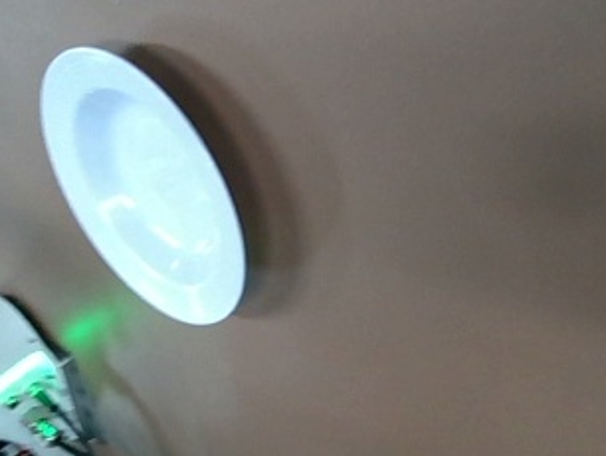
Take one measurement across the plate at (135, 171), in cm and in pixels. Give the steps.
True size ≈ 21.6 cm
Edges: (60, 54), (225, 318)
Apparent size = √((225 - 60)² + (318 - 54)²) = 311 px
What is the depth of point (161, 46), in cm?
50.8
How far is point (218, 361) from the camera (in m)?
0.684
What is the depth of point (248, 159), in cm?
50.9
